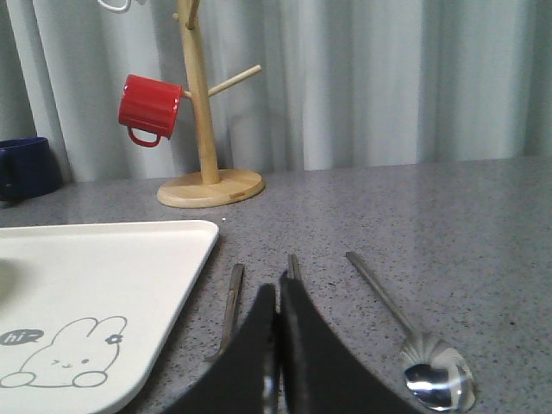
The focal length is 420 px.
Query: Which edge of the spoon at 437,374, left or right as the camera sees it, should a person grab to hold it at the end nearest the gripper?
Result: left
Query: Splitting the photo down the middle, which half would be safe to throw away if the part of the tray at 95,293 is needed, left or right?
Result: right
